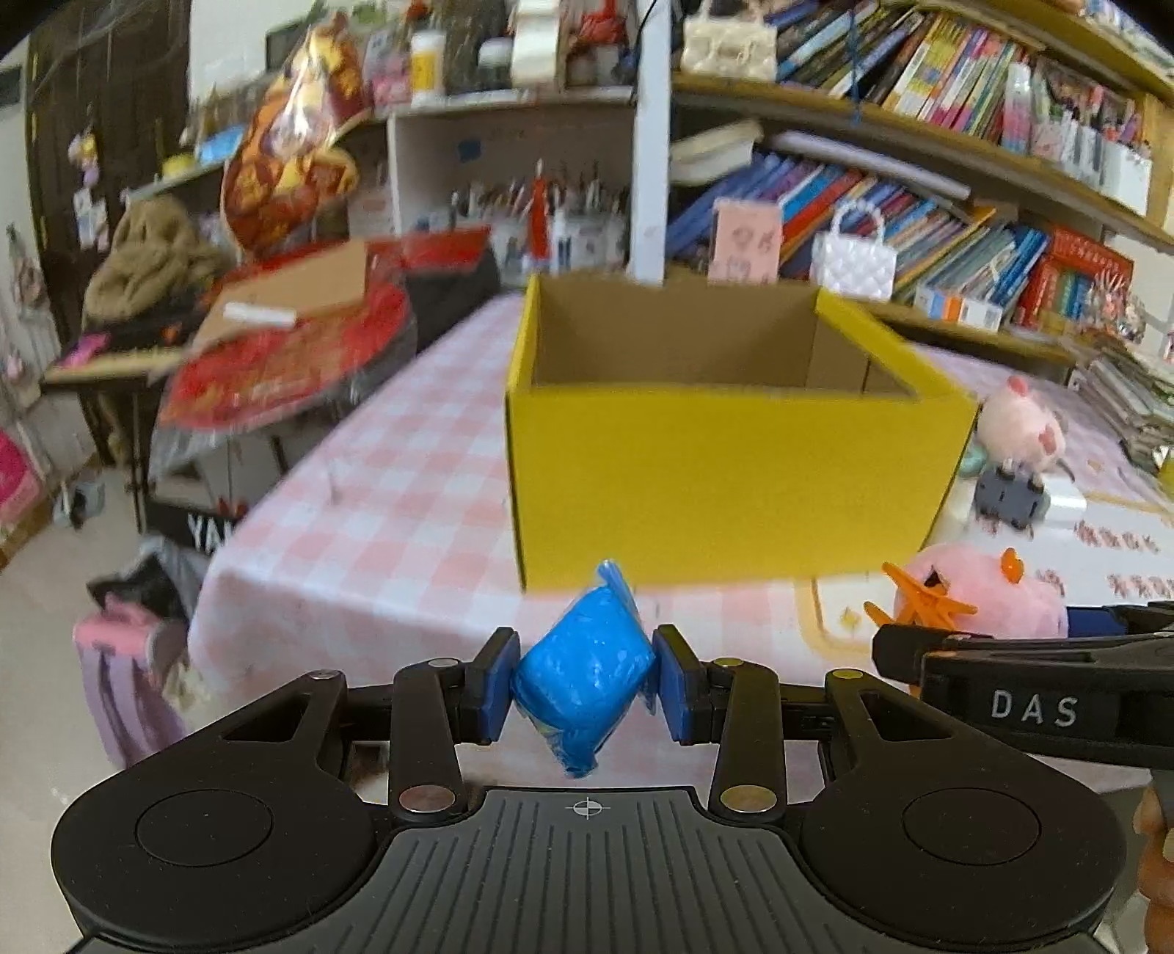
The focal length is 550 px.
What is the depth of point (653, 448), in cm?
24.1
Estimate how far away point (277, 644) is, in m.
0.312
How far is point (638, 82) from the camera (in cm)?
53.4
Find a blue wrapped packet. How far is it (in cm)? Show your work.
Location: (584, 679)
Opposite edges: (547, 632), (632, 703)
Size in the image = √((632 - 547)² + (703 - 632)²) = 111 px
Actual size ≈ 2.7 cm
Depth = focal length · actual size / size in the image = 550 · 2.7 / 111 = 13.4 cm
